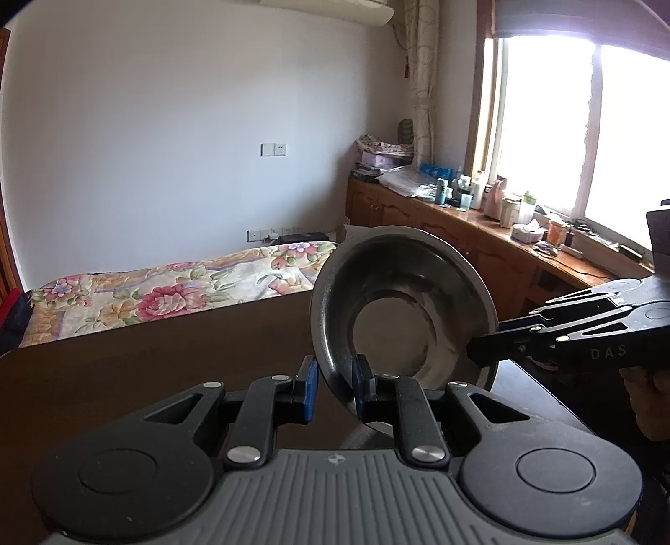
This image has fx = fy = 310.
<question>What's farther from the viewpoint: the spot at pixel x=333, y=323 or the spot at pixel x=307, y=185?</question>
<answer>the spot at pixel x=307, y=185</answer>
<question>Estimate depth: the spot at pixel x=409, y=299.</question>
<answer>20.7 centimeters</answer>
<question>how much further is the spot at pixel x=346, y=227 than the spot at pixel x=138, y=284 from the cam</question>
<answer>118.3 centimeters</answer>
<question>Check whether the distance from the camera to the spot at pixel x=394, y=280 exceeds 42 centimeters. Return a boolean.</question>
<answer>false</answer>
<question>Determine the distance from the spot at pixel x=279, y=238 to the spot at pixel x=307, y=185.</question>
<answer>46.0 centimeters</answer>
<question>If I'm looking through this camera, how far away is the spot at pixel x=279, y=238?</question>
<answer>231.0 centimeters</answer>
